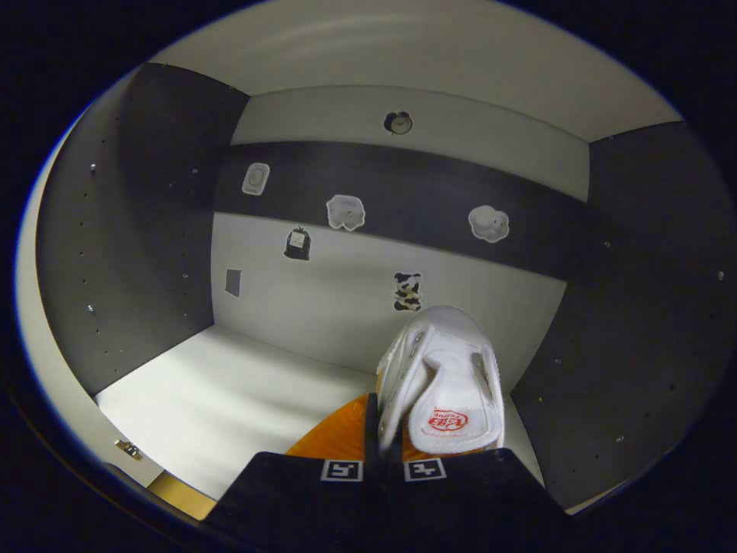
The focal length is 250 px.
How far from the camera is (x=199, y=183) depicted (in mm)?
248

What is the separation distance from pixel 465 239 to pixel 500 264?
5.2 cm

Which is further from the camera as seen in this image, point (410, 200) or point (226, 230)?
point (226, 230)

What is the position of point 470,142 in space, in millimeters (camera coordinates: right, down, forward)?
(113, -173, 220)

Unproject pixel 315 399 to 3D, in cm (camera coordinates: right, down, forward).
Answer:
(-6.3, 16.0, 24.7)

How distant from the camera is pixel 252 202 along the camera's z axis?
282 mm

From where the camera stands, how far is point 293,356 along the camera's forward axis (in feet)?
1.058

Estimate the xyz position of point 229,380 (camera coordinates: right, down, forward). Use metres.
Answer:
(-0.170, 0.140, 0.236)

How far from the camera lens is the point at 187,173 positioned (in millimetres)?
219

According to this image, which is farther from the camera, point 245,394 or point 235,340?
point 235,340

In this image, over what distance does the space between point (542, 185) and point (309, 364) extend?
0.397 metres

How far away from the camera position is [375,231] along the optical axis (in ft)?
0.877

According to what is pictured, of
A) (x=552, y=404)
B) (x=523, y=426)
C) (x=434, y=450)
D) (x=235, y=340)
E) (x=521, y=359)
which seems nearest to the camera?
(x=434, y=450)

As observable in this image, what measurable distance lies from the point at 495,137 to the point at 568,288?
22.2 cm

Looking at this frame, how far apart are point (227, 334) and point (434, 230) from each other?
34.3cm

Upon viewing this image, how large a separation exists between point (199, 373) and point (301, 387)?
0.440 feet

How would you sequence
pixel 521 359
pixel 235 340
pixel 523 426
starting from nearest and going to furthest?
pixel 523 426 → pixel 521 359 → pixel 235 340

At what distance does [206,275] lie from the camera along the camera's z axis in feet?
1.042

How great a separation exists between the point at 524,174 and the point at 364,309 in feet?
0.873

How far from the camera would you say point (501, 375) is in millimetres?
279

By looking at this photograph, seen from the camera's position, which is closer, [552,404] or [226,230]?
[552,404]

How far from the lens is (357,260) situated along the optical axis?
0.917 ft

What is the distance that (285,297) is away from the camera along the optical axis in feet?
1.016
